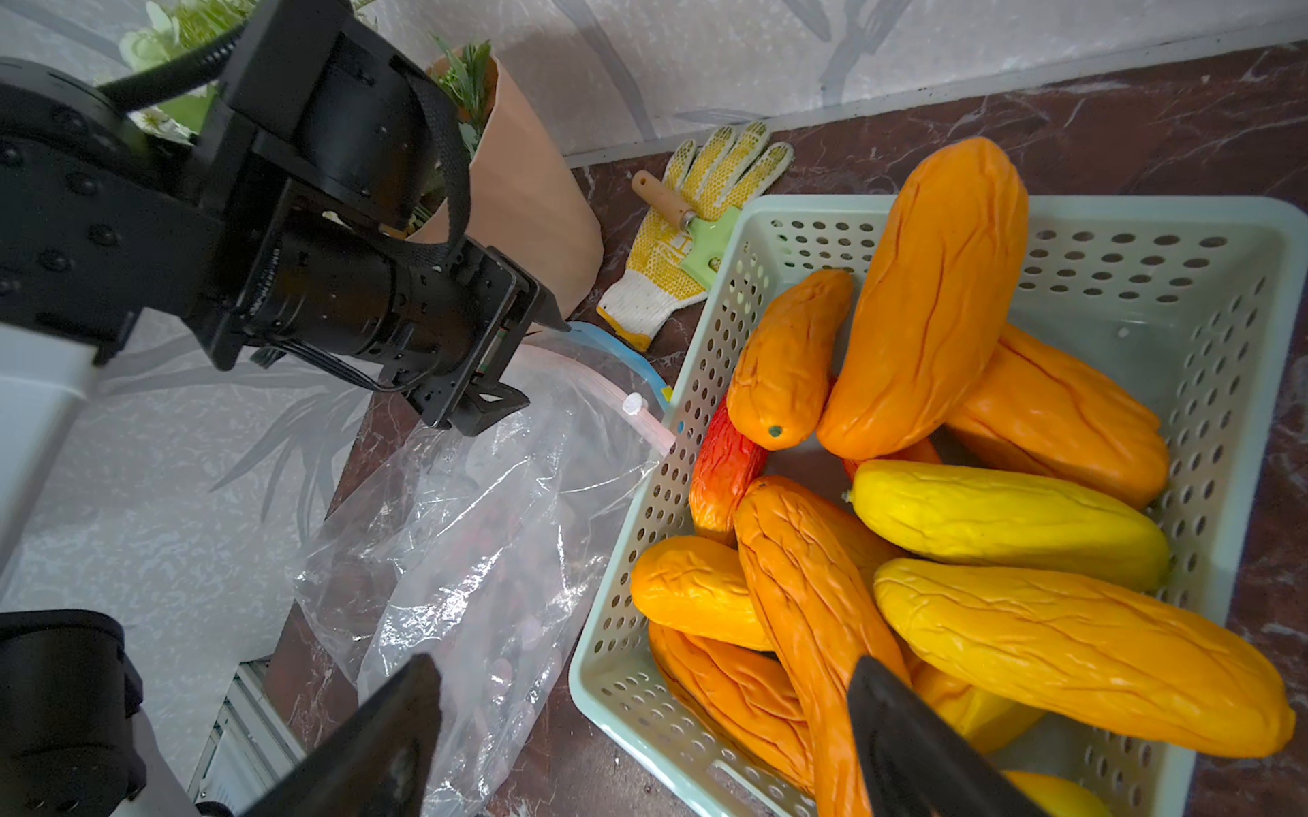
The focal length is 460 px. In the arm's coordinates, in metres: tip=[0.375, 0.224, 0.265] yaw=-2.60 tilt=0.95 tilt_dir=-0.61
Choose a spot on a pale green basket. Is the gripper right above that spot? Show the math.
Pale green basket: at (707, 353)
Where the gripper would land: (806, 635)
Error right in the image ≈ -0.052 m
Error up in the image ≈ 0.168 m
Image right, in the arm's axes = (cos(yaw), sin(yaw)) = (cos(-2.60), sin(-2.60)) = (-0.857, -0.516)
Image up, in the arm's axes = (-sin(yaw), cos(yaw)) = (0.516, -0.857)
Move = error right · image right + error up · image up = -0.052 · (-0.857, -0.516) + 0.168 · (0.516, -0.857) = (0.131, -0.117) m
Goal = tip + move = (0.375, 0.224) + (0.131, -0.117) = (0.506, 0.107) m
Length of the move = √(0.131² + (-0.117)²) = 0.176 m
Lined up (within 0.02 m)? 0.176 ≥ 0.02, so no
